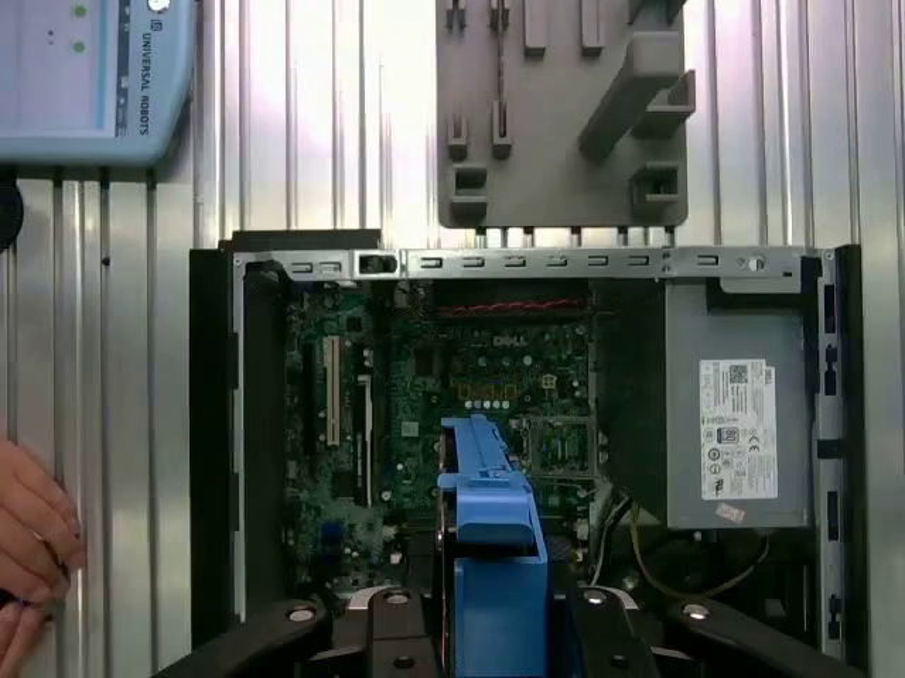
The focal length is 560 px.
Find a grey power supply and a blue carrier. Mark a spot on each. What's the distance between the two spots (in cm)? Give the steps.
Grey power supply: at (736, 410), depth: about 31.1 cm
Blue carrier: at (488, 530), depth: about 12.9 cm
Gap across the image: about 15.1 cm
Depth gap = 31.1 - 12.9 = 18.2 cm
Straight-line distance = sqrt(gap across the image^2 + depth gap^2) = sqrt(15.1^2 + 18.2^2) = 23.6 cm
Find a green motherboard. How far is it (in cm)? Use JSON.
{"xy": [426, 383], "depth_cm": 45.2}
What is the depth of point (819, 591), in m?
0.30
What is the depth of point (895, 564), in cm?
46.8
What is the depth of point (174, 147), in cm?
47.5
